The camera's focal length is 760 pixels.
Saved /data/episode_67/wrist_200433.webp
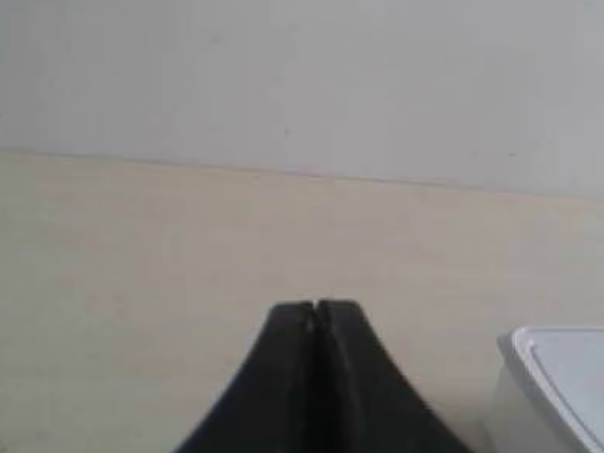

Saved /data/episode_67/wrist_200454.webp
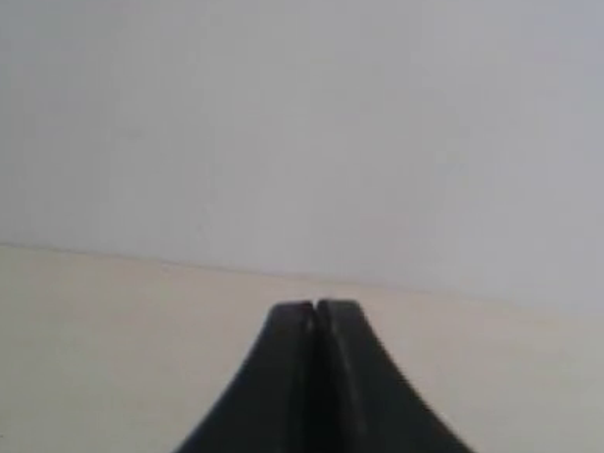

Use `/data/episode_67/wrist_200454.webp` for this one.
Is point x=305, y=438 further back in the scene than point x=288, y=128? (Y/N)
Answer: N.
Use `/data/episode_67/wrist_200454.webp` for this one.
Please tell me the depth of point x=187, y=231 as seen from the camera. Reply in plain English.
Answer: It's about 0.704 m away.
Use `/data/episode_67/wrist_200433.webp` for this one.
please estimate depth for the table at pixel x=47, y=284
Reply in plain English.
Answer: It's about 0.497 m away.
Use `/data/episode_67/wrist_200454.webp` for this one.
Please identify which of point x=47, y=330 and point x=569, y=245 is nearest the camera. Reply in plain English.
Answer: Point x=47, y=330 is closer.
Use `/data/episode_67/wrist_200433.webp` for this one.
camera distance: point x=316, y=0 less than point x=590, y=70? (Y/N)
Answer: Y.
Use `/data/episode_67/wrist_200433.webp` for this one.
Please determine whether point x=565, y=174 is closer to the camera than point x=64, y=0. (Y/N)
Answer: N.
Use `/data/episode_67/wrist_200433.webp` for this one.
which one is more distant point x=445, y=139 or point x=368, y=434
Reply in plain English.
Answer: Point x=445, y=139 is further away.
